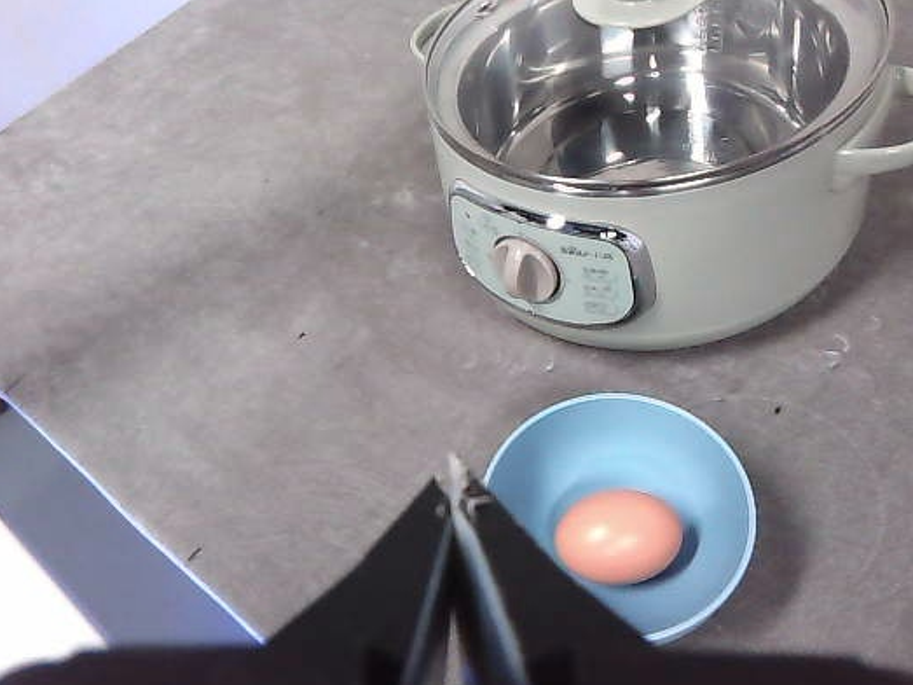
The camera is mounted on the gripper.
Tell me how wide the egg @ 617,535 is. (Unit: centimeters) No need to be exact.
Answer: Probably around 6cm.
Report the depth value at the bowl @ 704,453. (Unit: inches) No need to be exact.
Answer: Roughly 15in.
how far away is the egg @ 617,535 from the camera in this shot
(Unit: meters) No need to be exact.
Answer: Roughly 0.36m.
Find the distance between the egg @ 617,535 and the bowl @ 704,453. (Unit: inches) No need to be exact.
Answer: I'd say 2in.
